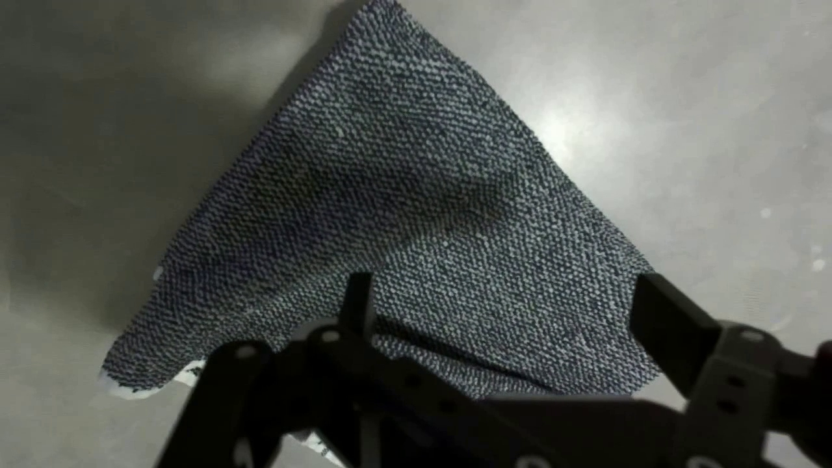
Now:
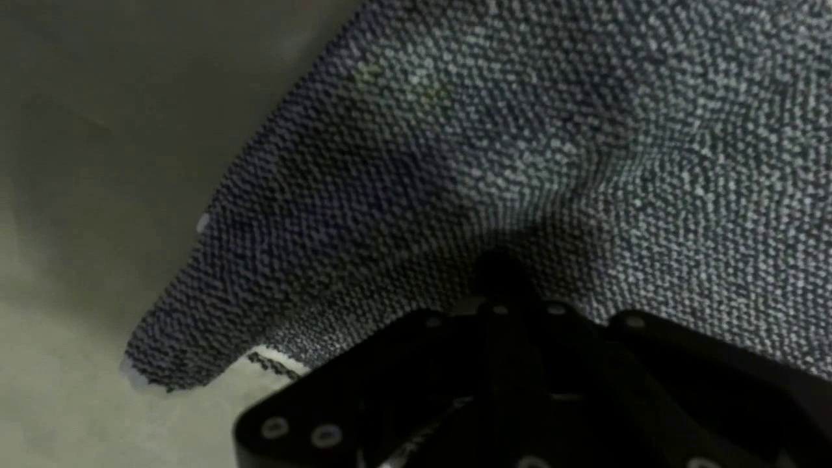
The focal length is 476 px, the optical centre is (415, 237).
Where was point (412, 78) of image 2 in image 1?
[295, 175]
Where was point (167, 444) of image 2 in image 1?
[126, 451]
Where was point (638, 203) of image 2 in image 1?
[446, 244]
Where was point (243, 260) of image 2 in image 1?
[186, 295]
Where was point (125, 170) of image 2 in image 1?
[95, 235]
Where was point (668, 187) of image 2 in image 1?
[461, 233]
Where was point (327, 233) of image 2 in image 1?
[241, 273]
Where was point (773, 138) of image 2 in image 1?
[511, 203]
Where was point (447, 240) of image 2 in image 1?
[320, 275]
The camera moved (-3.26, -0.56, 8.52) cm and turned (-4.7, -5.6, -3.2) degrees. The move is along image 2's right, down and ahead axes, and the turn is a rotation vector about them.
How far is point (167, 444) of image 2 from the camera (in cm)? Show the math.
Match in image 1: (126, 451)
Lens distortion: small
With the camera's turn undone = (126, 451) rotated by (4.7, 5.6, 3.2) degrees = (184, 382)
Shift in y = 382 - 444 = -62 px
Pixels from centre = 382 - 237 = 145 px
Depth = (focal length · move down - pixels from centre · move ahead) / shift = (476 · (-0.56) - 145 · 8.52) / (-62) = (-266.56 - 1235.4) / (-62) = -1501.96 / (-62) = 24.2 cm
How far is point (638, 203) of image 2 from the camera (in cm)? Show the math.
Match in image 1: (446, 244)
Lens distortion: small
With the camera's turn undone = (446, 244) rotated by (4.7, 5.6, 3.2) degrees = (494, 208)
Shift in x = 494 - 638 = -144 px
Pixels from centre = 494 - 415 = 79 px
Depth = (focal length · move right - pixels from centre · move ahead) / shift = (476 · (-3.26) - 79 · 8.52) / (-144) = (-1551.76 - 673.08) / (-144) = -2224.84 / (-144) = 15.5 cm
